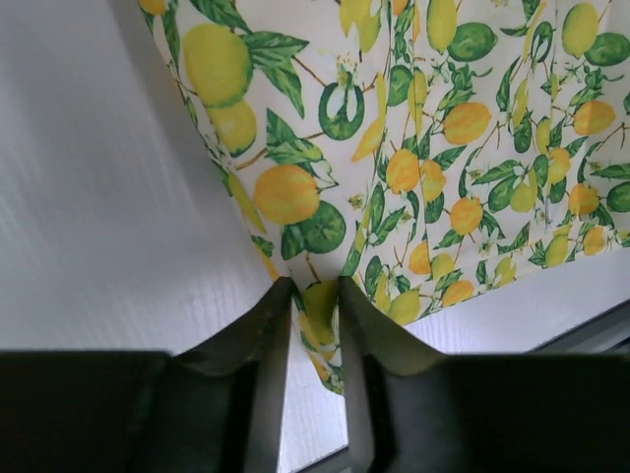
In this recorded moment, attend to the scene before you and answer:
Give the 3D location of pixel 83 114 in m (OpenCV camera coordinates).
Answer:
(-0.077, -0.040, 0.125)

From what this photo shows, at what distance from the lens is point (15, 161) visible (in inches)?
4.80

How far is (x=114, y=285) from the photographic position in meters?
0.15

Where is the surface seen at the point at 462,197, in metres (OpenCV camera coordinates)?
(0.073, -0.020, 0.195)

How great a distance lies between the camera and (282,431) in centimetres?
20.8

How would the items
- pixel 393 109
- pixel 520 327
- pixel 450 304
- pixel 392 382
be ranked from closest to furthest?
1. pixel 392 382
2. pixel 393 109
3. pixel 450 304
4. pixel 520 327

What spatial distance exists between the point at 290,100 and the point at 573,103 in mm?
187

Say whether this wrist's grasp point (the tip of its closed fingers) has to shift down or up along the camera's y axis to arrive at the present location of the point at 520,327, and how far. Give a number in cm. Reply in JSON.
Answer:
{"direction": "down", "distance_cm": 4.6}

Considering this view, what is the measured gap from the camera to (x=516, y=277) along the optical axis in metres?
0.24

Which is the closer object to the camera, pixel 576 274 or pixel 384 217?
pixel 384 217

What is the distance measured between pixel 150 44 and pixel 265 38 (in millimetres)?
45

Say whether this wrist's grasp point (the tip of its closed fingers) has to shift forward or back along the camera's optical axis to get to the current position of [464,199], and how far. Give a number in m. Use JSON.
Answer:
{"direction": "forward", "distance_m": 0.046}

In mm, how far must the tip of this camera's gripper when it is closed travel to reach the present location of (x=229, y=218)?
43

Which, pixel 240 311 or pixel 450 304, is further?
pixel 450 304

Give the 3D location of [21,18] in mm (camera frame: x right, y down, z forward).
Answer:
(-87, -64, 112)

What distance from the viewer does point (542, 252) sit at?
0.783ft

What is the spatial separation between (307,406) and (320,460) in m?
0.05

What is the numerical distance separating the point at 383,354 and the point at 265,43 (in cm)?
8.9

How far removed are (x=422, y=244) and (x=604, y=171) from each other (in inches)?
5.58

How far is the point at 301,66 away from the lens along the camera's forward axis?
0.375 feet

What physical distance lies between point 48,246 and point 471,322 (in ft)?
0.75

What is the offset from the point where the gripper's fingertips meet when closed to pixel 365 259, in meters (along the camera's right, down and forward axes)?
(0.023, -0.008, 0.023)

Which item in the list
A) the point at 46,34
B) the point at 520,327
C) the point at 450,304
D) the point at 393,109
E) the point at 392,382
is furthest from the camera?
the point at 520,327

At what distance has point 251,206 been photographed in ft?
0.42

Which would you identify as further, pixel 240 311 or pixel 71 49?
pixel 240 311

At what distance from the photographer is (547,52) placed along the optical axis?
0.20m

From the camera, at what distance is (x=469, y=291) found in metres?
0.22
